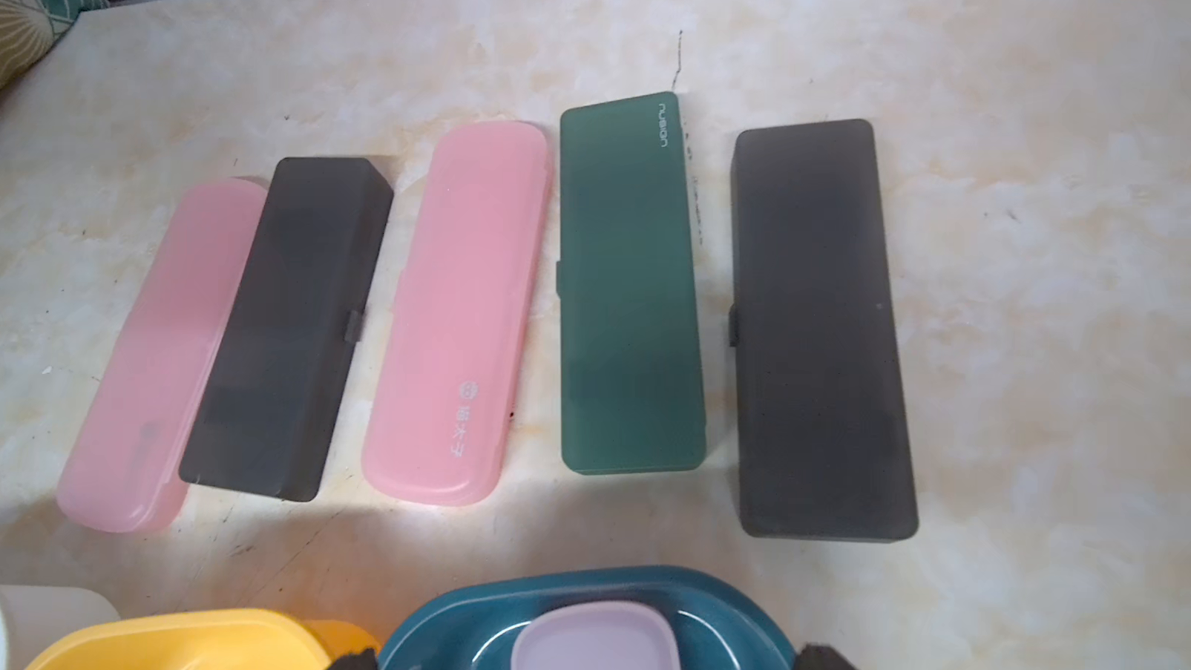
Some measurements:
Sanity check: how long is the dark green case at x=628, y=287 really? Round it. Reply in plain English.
Roughly 21 cm at its longest.
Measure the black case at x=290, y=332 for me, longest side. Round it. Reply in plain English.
I'd guess 20 cm.
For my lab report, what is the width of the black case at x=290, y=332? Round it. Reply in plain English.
8 cm wide.
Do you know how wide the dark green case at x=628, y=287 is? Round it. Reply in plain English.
Roughly 7 cm.
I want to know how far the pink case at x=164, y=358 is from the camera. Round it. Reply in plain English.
The pink case at x=164, y=358 sits about 32 cm away.
